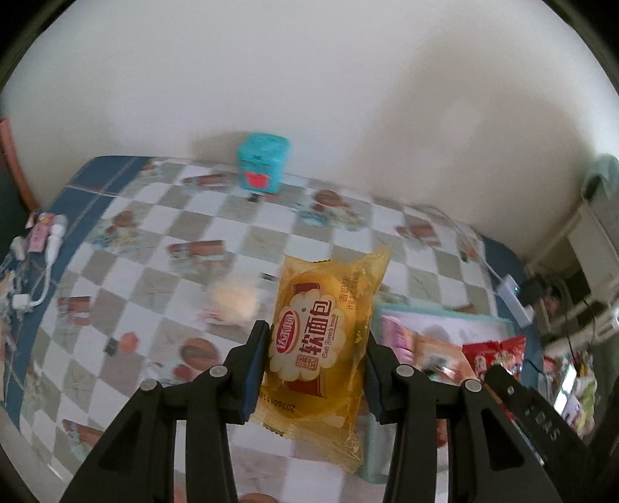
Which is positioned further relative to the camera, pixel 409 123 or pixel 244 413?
pixel 409 123

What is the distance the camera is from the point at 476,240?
438 millimetres

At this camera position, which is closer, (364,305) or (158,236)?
(364,305)

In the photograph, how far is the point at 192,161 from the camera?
0.449 metres

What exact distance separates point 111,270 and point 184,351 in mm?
191

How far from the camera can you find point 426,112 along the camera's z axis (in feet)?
1.003

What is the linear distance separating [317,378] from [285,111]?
0.421 metres

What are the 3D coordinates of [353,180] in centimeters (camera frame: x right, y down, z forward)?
(9.0, -17.2, 45.0)

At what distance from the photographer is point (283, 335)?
0.097 m

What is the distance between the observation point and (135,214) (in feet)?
1.141

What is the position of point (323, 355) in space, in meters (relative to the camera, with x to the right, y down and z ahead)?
(0.006, 0.034, 0.086)

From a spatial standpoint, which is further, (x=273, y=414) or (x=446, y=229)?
(x=446, y=229)

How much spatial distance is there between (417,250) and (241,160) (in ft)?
1.141

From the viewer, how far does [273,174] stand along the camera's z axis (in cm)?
38.0

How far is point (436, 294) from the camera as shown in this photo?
35.5cm

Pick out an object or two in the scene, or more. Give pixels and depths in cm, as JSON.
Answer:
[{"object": "yellow soft-bread packet", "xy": [325, 336], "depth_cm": 9.0}, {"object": "teal cube-shaped box", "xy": [263, 166], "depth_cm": 36.0}]

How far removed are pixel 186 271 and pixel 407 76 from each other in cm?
45.5

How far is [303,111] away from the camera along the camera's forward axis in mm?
353
